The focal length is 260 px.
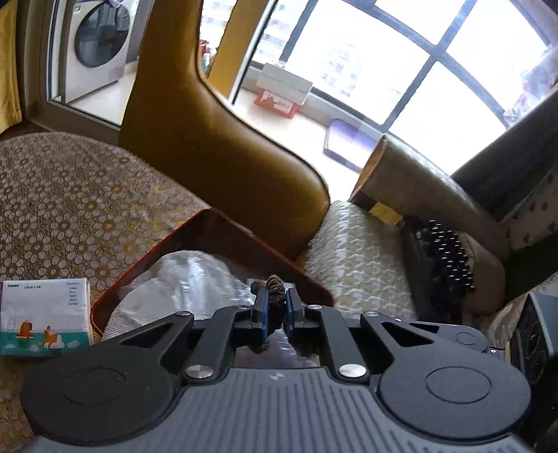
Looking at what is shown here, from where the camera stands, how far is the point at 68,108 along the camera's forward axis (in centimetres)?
86.9

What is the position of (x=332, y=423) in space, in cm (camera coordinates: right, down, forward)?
(1.2, 4.0, 4.2)

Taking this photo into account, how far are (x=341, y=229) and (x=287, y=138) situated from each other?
4.429ft

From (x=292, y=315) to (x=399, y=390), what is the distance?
57 mm

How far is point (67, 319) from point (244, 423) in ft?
0.775

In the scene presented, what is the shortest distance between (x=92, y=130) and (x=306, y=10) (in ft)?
5.978

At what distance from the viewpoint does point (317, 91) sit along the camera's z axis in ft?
6.575

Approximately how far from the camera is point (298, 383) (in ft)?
0.183

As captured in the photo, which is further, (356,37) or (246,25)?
(356,37)

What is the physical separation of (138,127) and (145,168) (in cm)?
32.5

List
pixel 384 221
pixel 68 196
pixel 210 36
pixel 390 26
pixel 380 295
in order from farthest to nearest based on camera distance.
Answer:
pixel 210 36 → pixel 390 26 → pixel 384 221 → pixel 380 295 → pixel 68 196

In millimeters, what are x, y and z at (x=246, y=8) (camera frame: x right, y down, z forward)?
(-86, -637, 537)

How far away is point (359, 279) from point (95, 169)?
487mm

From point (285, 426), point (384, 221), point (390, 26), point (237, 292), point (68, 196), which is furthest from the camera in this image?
point (390, 26)

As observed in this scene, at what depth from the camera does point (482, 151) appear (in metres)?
0.563

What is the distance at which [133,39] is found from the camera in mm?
1331

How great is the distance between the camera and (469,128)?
178.6cm

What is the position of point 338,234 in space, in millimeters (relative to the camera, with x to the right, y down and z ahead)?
(132, 4, 544)

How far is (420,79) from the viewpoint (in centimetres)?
167.4

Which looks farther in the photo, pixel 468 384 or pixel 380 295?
pixel 380 295

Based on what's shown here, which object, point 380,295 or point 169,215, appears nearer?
point 169,215

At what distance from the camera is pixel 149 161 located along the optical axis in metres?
0.628

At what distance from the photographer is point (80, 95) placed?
114.1 centimetres
